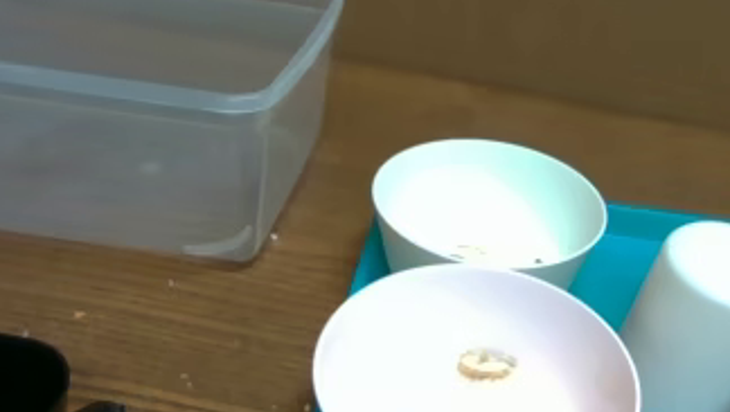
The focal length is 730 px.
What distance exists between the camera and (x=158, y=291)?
37.2cm

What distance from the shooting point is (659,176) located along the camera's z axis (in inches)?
19.74

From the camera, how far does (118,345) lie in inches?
13.48

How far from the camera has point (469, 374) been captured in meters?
0.32

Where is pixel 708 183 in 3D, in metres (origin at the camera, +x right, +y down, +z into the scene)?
(0.247, -0.016, 0.496)

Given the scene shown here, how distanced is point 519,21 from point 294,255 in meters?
0.29

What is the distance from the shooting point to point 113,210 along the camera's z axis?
385 millimetres

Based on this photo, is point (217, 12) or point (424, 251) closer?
point (424, 251)

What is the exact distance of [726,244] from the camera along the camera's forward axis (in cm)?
27.5

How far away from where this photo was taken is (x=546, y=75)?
591 mm

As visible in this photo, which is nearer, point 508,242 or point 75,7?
point 508,242

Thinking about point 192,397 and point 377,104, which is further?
point 377,104

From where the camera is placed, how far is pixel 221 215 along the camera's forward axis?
375 mm

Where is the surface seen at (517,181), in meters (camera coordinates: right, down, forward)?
(0.089, -0.014, 0.420)

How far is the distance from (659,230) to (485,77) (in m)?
0.23

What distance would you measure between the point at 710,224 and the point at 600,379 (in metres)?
0.08

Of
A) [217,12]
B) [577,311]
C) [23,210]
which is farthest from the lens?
[217,12]

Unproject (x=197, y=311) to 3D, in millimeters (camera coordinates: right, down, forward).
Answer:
(-76, 49, 362)

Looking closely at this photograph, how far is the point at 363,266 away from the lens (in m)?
0.37

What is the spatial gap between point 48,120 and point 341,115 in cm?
23.1

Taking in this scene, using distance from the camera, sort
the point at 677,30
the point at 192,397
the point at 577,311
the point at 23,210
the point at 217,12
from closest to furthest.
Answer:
1. the point at 577,311
2. the point at 192,397
3. the point at 23,210
4. the point at 217,12
5. the point at 677,30

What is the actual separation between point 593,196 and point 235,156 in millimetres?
182

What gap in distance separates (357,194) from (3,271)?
186 mm
